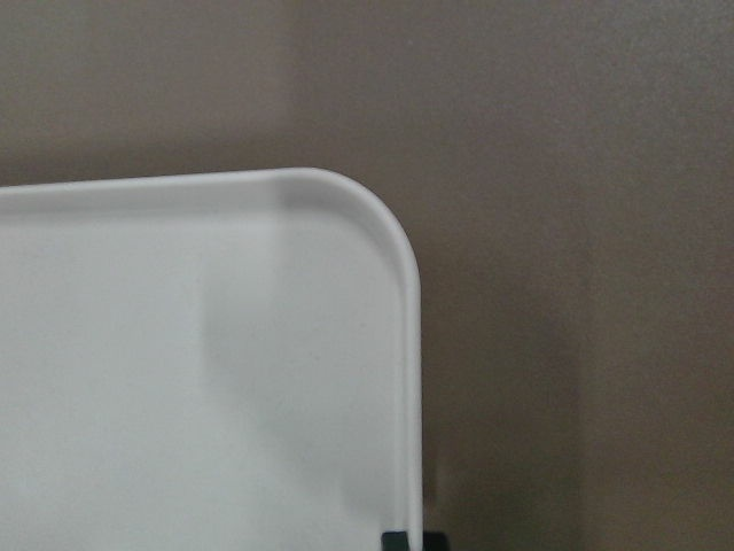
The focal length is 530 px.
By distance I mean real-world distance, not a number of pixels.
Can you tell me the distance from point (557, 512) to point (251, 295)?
0.120 metres

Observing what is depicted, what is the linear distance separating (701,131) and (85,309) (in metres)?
0.207

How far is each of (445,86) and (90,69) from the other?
145 mm

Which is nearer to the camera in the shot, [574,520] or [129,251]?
[574,520]

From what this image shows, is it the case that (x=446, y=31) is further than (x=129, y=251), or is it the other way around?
(x=129, y=251)

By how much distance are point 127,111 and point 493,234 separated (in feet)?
0.489

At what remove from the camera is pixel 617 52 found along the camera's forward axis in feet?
0.500

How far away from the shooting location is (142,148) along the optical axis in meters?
0.207

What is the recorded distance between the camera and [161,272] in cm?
18.6

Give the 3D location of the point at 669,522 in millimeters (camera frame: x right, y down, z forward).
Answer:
(88, 73, 155)

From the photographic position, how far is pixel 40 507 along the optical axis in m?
0.188

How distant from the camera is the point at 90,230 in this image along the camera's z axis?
19.4 cm

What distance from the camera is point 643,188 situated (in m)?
0.152

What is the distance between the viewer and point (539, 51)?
159mm

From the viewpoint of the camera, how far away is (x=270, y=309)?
17.7 cm

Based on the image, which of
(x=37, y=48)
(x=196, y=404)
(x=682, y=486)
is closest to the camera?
(x=682, y=486)

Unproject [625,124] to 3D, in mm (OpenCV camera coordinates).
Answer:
(74, -43, 153)

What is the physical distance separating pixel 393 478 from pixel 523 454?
4.2 centimetres

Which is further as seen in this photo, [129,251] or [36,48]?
[36,48]

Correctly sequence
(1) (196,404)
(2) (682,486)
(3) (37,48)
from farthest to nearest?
(3) (37,48) > (1) (196,404) > (2) (682,486)

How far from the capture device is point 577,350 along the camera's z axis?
161mm

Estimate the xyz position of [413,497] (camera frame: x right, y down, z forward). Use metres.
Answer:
(0.013, 0.065, 0.154)

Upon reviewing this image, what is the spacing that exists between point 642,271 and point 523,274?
3.3cm
